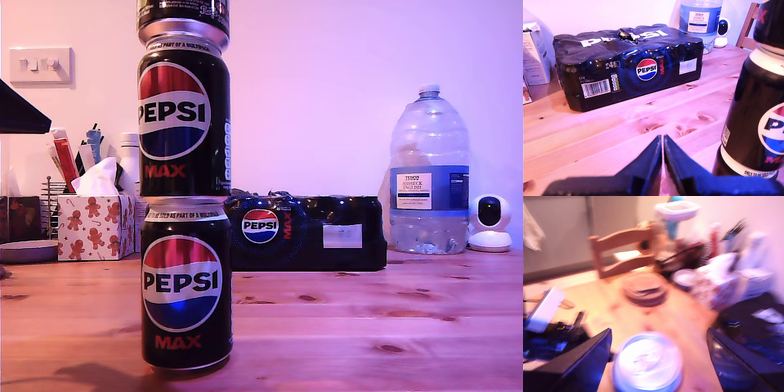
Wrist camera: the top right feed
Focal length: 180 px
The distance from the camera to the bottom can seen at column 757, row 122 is 0.155 m.
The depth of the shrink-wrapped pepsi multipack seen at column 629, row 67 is 0.442 m.
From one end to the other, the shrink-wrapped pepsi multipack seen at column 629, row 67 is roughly 0.384 m.
